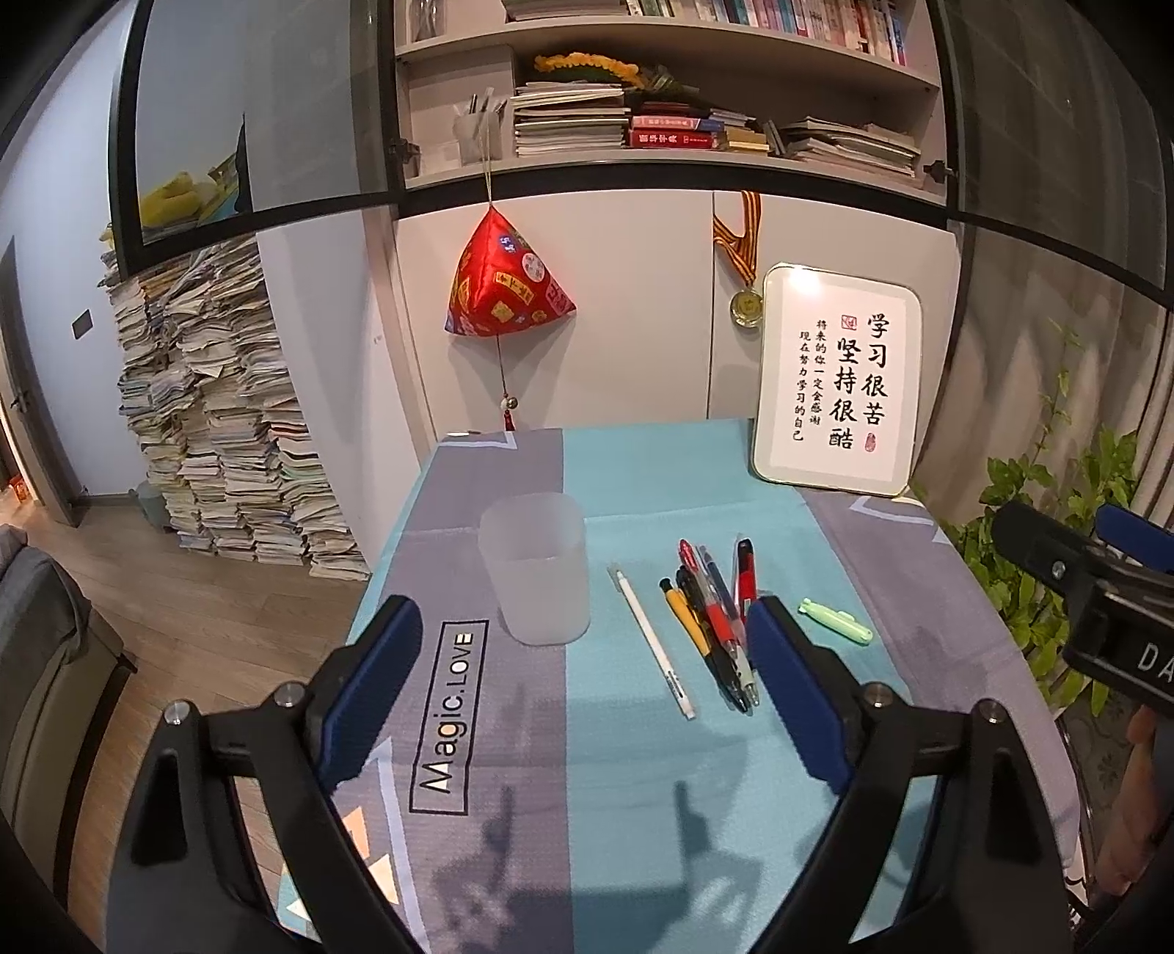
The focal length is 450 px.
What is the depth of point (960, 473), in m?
0.775
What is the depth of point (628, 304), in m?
0.699
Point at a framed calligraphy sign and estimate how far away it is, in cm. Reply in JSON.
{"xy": [838, 381], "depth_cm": 42.8}
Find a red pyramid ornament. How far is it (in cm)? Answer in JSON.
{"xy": [505, 283], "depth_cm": 55.7}
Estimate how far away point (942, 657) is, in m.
0.263
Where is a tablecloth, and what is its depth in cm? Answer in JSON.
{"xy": [623, 771], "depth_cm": 23.8}
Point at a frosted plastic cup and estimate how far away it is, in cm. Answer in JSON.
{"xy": [533, 567], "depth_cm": 27.1}
